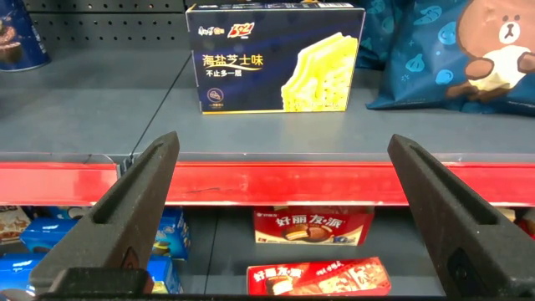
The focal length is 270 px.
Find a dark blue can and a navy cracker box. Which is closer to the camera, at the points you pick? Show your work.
Dark blue can: pixel (22, 53), depth ≈ 38.6 cm
Navy cracker box: pixel (273, 49), depth ≈ 26.4 cm
Depths: 26.4 < 38.6
Closer: navy cracker box
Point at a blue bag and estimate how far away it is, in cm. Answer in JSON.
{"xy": [461, 63], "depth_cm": 26.0}
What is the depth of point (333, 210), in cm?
58.1
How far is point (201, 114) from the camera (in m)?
0.306
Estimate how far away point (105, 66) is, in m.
0.415
